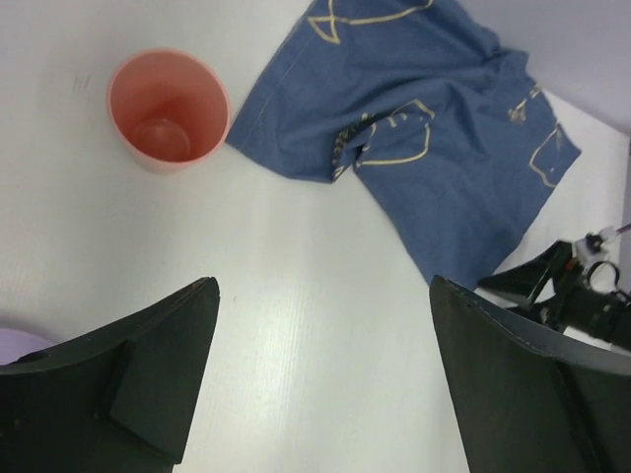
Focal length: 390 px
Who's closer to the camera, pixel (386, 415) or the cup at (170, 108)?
cup at (170, 108)

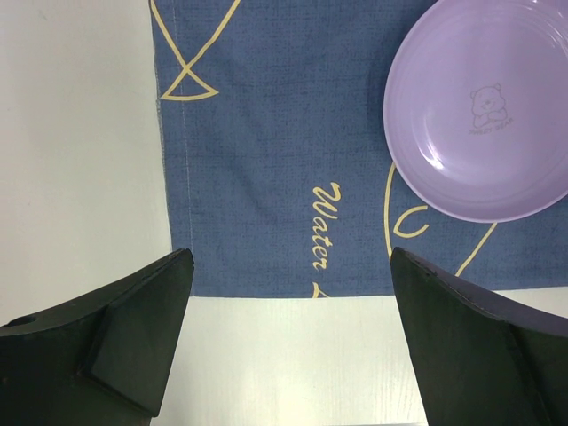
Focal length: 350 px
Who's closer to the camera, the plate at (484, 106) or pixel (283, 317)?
plate at (484, 106)

